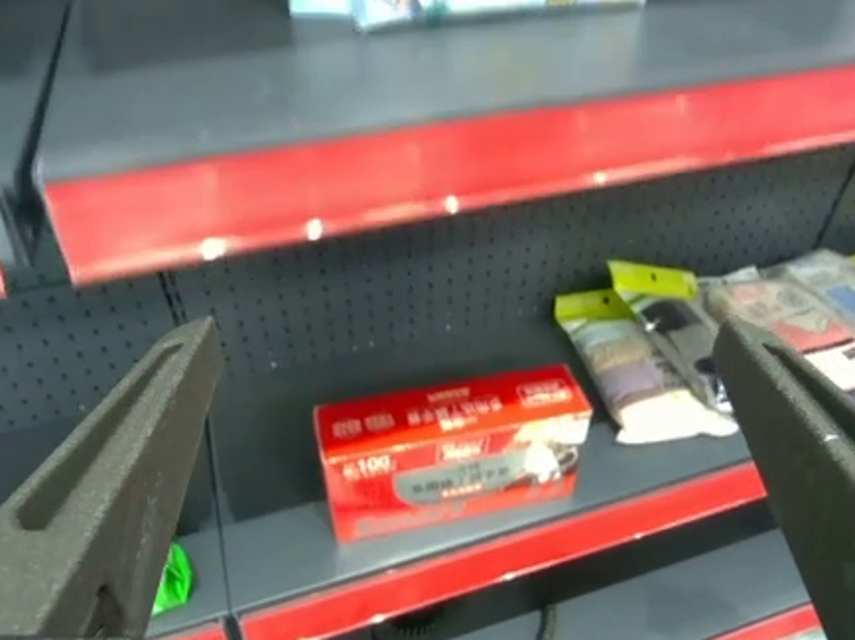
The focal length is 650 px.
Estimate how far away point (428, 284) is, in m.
0.771
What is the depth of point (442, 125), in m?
0.302
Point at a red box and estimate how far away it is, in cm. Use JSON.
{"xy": [450, 459], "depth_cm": 55.9}
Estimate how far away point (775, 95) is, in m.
0.349
